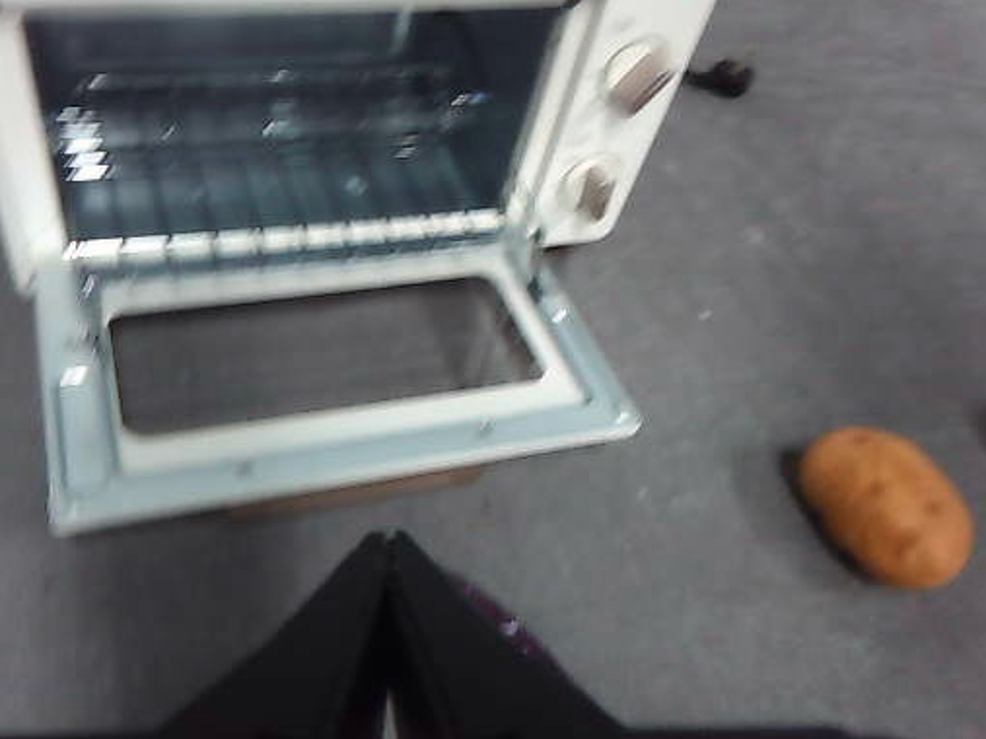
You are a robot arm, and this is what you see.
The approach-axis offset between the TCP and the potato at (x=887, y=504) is 28.9 cm.
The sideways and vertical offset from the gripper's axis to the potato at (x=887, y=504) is 24.9 cm right and 14.1 cm down.
